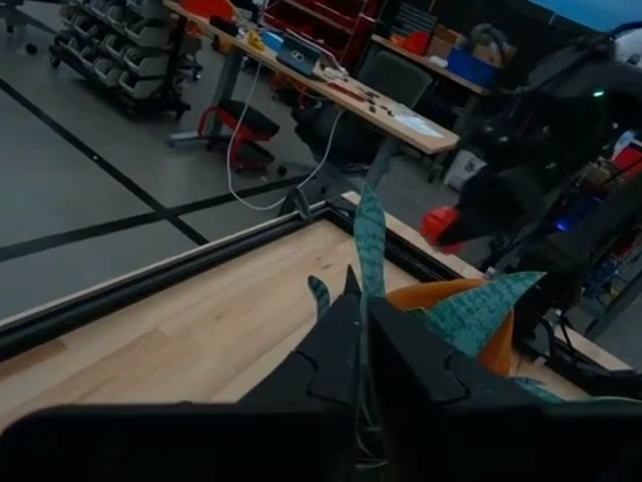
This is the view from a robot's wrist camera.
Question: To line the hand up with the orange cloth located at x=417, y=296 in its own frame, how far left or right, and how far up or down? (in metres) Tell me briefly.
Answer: Shift 0.057 meters right and 0.086 meters down.

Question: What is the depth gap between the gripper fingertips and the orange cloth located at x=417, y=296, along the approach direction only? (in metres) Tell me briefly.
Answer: Approximately 0.184 meters.

